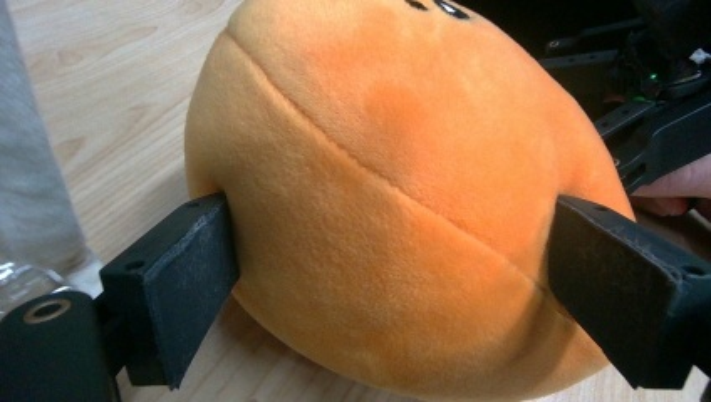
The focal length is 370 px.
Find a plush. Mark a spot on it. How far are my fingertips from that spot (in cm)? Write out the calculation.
Where the fingertips would meet: at (386, 225), depth ≈ 11.4 cm
Plush: at (394, 151), depth ≈ 7.4 cm
Ahead = object depth − fingertip depth = 7.4 − 11.4 = -4.0 cm
Right of the fingertips ≈ -0.2 cm
Down from the fingertips ≈ -1.8 cm
Distance = √(ahead² + right² + down²) = √((-4.0)² + (-0.2)² + (-1.8)²) = 4.4 cm
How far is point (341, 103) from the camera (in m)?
0.075
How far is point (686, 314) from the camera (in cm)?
5.9
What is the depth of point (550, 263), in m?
0.086
